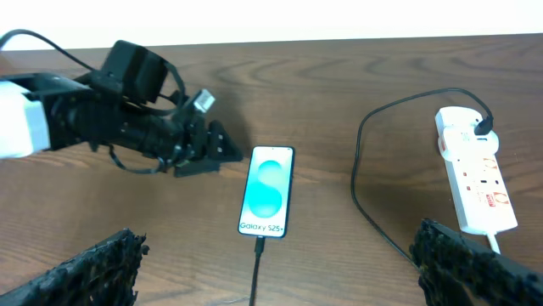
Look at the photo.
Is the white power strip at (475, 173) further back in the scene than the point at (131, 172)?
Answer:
no
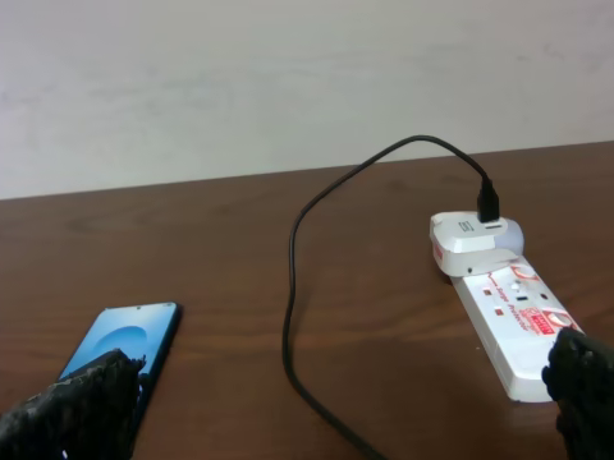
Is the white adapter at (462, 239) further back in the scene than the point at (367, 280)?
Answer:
no
